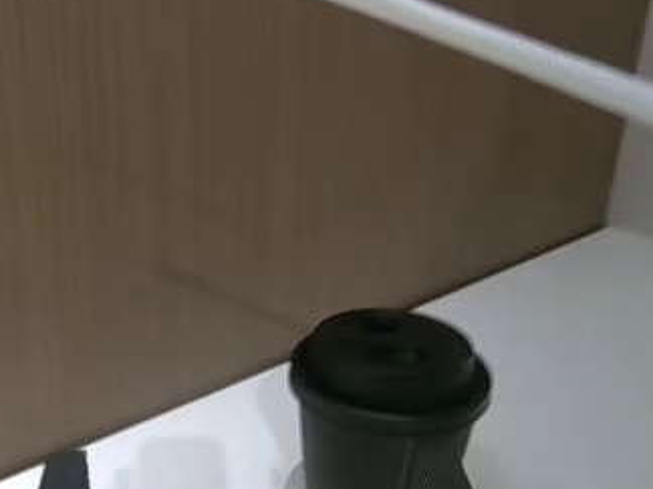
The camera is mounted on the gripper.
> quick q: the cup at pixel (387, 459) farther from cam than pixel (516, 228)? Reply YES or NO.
NO
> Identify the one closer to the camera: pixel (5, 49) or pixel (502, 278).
pixel (5, 49)
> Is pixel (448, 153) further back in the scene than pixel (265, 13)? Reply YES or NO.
YES
